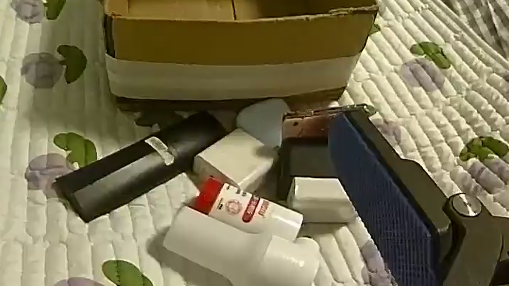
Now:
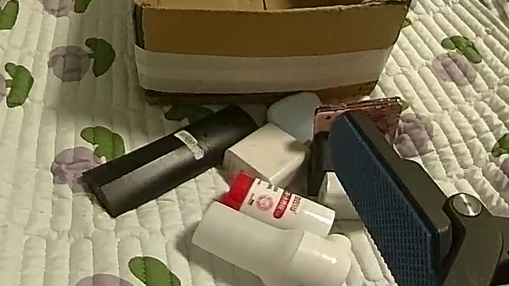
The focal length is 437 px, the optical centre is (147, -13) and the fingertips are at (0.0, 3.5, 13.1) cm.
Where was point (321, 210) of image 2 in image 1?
[289, 214]
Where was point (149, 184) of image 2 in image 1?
[121, 189]
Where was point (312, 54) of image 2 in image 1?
[281, 62]
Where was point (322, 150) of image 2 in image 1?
[290, 156]
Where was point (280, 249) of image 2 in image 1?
[249, 252]
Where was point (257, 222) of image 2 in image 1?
[226, 226]
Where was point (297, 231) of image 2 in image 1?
[265, 234]
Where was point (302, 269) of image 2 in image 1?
[271, 271]
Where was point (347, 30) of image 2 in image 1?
[315, 38]
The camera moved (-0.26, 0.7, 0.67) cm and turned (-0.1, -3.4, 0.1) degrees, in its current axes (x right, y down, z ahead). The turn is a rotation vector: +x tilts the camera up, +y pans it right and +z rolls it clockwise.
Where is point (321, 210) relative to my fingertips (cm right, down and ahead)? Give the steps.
In image 1: (289, 214)
Lens distortion: too large to triangulate
Depth: about 24.1 cm
Right of the camera: about 11.3 cm
Down from the camera: about 14.5 cm
From the fingertips = (right, down, depth) - fingertips = (11.3, 14.5, 24.1) - (0.0, 3.5, 13.1) = (11.3, 11.0, 11.0) cm
Between the fingers? no
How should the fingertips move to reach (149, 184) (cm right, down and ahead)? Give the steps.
In image 1: (121, 189)
Lens distortion: too large to triangulate
Depth: about 27.6 cm
Right of the camera: about 0.2 cm
Down from the camera: about 13.4 cm
From the fingertips = (right, down, depth) - fingertips = (0.2, 13.4, 27.6) - (0.0, 3.5, 13.1) = (0.2, 9.9, 14.5) cm
Between the fingers? no
